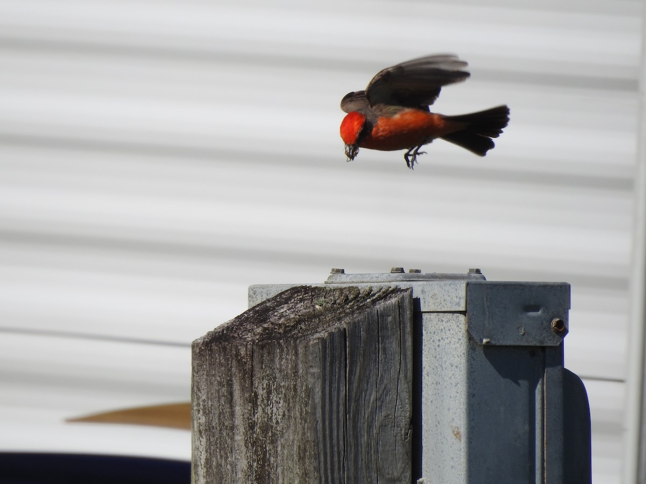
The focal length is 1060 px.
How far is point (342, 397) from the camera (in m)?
0.731
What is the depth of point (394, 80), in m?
0.901
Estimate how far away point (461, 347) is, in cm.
72.3
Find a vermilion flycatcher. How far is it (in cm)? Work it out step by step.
Location: (412, 113)
Edges: (341, 108), (507, 109)
Span in the image = √((507 − 341)² + (109 − 108)²) = 166 px
True span ≈ 14.4 cm
Depth = focal length × true span ÷ span in the image = 1060 × 14.4 ÷ 166 = 92.0 cm
